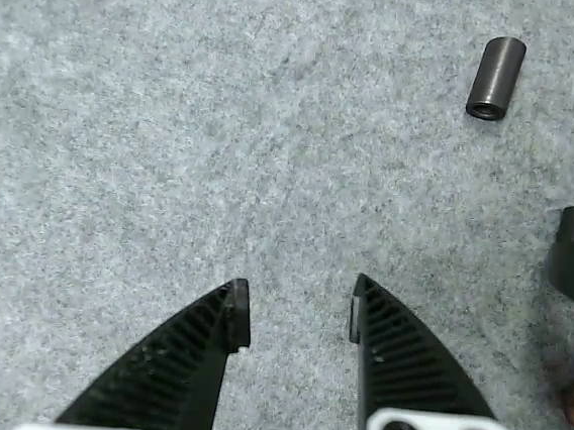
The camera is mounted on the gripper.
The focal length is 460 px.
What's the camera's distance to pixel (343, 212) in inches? 7.9 inches
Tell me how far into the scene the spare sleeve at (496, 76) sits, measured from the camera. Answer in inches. 7.6 inches
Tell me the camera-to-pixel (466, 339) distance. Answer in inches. 7.8 inches
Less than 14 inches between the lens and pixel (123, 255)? yes
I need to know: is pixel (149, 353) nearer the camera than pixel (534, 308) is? yes
